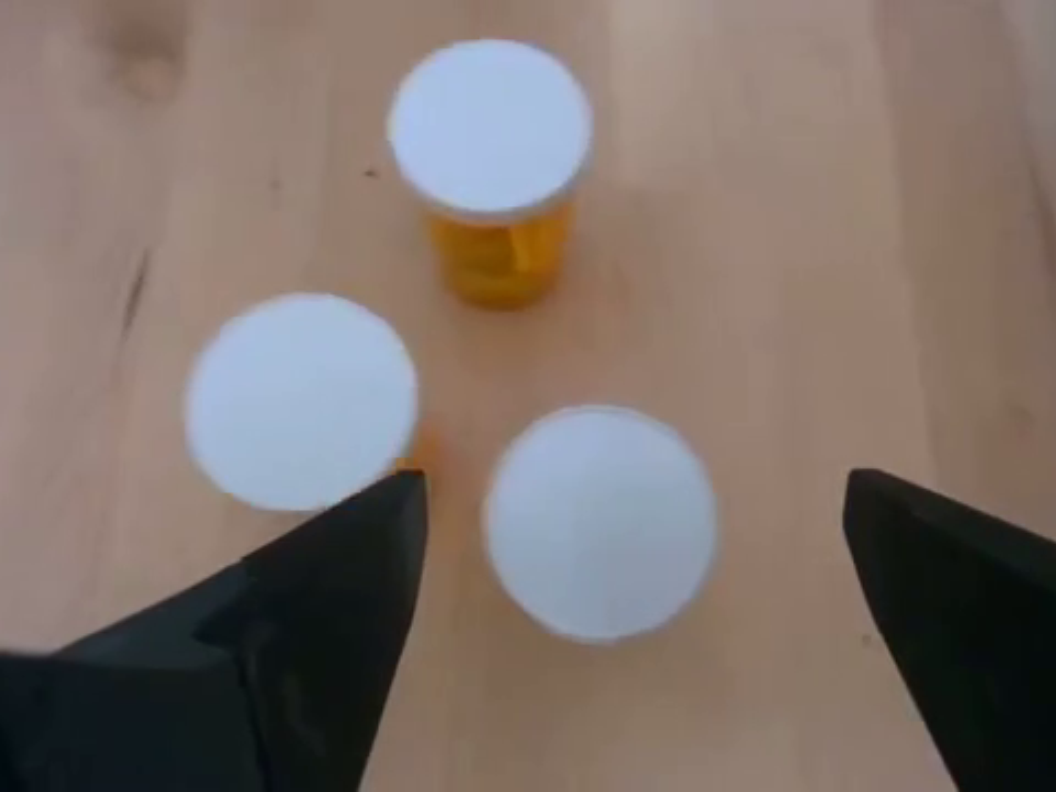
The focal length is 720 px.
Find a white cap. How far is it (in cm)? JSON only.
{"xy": [599, 502], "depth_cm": 13.8}
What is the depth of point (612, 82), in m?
0.25
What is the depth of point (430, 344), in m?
0.22
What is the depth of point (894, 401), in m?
0.22
